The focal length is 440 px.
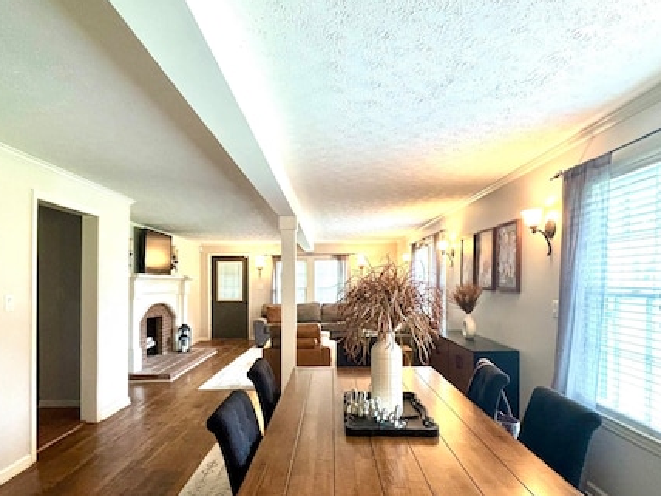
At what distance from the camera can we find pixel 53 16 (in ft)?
5.42

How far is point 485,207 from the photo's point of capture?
5114mm

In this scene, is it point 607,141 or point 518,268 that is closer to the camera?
point 607,141

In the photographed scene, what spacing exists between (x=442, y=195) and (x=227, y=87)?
380cm

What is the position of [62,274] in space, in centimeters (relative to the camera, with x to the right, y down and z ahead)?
(-314, 32, 506)

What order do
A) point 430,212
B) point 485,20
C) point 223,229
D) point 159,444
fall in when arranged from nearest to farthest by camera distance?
point 485,20
point 159,444
point 430,212
point 223,229

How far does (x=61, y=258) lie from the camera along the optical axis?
507 cm

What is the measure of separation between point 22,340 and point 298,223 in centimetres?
334

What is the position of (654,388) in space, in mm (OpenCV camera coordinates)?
(1795, 789, 2407)

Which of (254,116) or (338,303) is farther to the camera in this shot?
(254,116)

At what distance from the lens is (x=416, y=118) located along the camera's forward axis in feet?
9.24

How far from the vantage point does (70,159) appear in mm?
3519

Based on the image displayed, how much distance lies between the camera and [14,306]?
324 cm

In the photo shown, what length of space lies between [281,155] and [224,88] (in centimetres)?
158

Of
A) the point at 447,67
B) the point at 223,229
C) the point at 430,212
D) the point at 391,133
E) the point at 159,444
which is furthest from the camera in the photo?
the point at 223,229

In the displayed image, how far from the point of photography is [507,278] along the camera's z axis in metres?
4.33

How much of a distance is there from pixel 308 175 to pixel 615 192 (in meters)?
2.46

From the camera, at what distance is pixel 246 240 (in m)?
9.95

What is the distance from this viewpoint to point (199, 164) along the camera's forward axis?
3632 millimetres

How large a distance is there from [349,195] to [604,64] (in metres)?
3.19

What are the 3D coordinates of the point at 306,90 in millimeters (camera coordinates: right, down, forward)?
(-131, -818, 2395)

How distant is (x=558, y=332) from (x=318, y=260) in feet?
26.7

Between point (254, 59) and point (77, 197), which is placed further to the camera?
point (77, 197)
